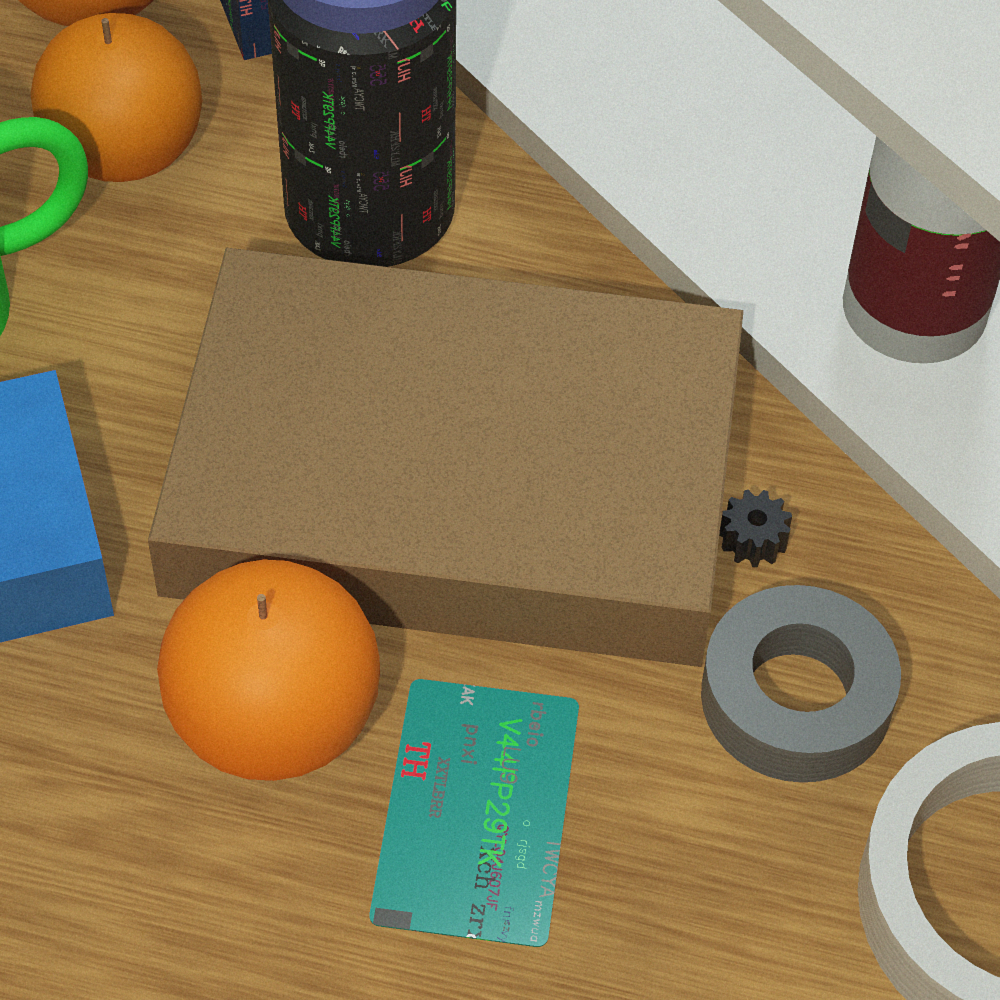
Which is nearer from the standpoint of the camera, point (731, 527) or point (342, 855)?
point (342, 855)

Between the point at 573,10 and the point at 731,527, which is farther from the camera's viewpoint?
the point at 573,10

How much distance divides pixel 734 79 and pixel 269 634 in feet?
1.041

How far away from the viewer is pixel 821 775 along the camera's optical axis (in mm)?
773

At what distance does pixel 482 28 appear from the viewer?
0.940 metres

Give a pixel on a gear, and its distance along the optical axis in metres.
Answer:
(755, 528), 0.815 metres

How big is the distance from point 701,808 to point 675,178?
9.73 inches

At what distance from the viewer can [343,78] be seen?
31.69 inches

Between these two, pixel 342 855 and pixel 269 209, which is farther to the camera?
pixel 269 209

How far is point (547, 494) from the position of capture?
79.4cm

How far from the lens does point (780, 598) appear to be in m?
0.792

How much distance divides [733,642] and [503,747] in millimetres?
79

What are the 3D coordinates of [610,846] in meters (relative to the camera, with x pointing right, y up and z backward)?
(0.034, -0.106, -0.762)

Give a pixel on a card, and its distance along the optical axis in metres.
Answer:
[476, 813], 0.767 metres

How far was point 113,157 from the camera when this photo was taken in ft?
2.882

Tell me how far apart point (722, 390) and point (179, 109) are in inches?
8.70

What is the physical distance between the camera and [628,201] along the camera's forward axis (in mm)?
892

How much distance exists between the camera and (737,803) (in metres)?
0.771

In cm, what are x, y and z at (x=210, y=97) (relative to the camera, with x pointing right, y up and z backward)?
(-10.9, 15.1, -93.6)
